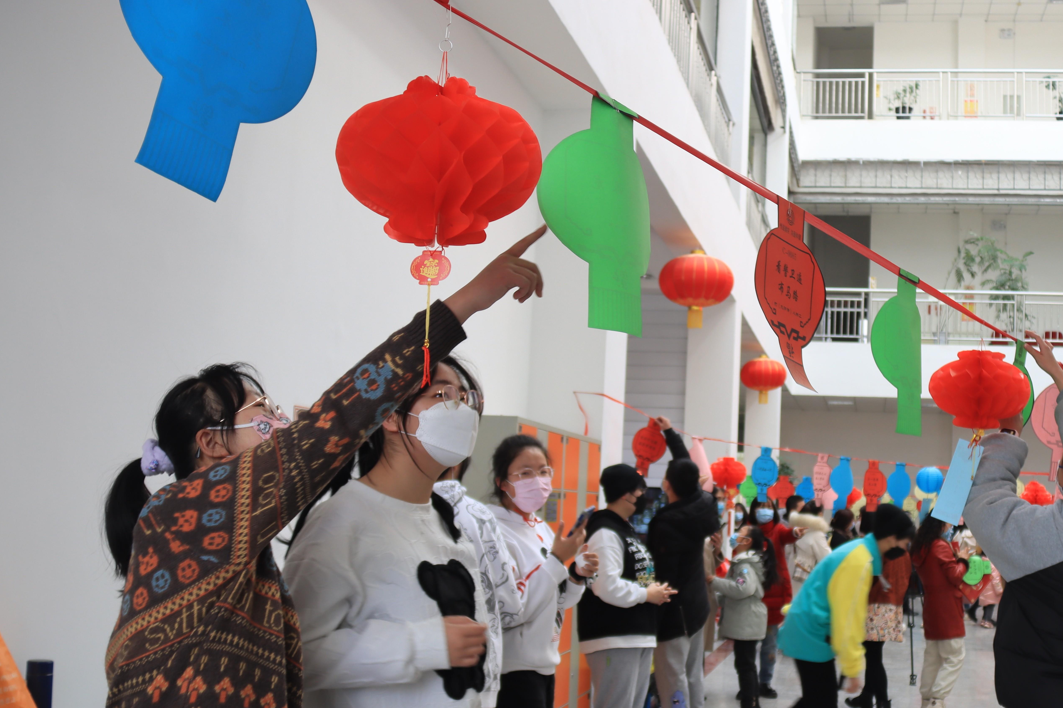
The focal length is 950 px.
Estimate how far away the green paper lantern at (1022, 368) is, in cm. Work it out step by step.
Edge pixels: (1018, 340), (1028, 419)
True size ~ 24.6 cm
Size in the image = sqrt((1028 - 1018)**2 + (419 - 340)**2) = 80 px
Depth = focal length * true size / size in the image = 950 * 24.6 / 80 = 292.1 cm
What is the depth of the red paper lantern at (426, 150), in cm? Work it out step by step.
Edge pixels: (335, 159), (541, 159)
True size ~ 35.6 cm
Size in the image = 541 - 335 = 206 px
Depth = focal length * true size / size in the image = 950 * 35.6 / 206 = 164.2 cm
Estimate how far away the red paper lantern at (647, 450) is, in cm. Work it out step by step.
Edge pixels: (657, 418), (642, 476)
True size ~ 38.1 cm
Size in the image = sqrt((657 - 642)**2 + (476 - 418)**2) = 60 px
Depth = focal length * true size / size in the image = 950 * 38.1 / 60 = 603.2 cm
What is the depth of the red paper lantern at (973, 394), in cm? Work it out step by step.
Edge pixels: (928, 389), (1030, 389)
True size ~ 28.5 cm
Size in the image = 1030 - 928 = 102 px
Depth = focal length * true size / size in the image = 950 * 28.5 / 102 = 265.4 cm
